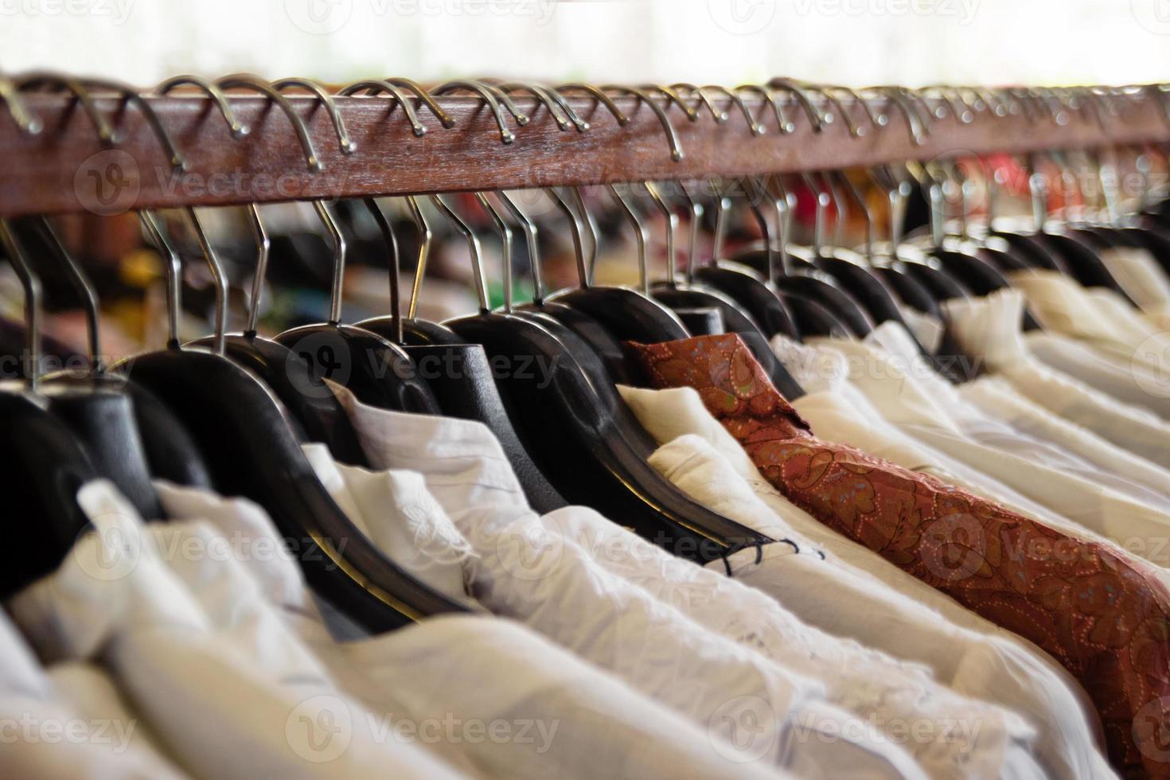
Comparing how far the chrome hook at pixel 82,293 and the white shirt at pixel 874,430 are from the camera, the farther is the white shirt.
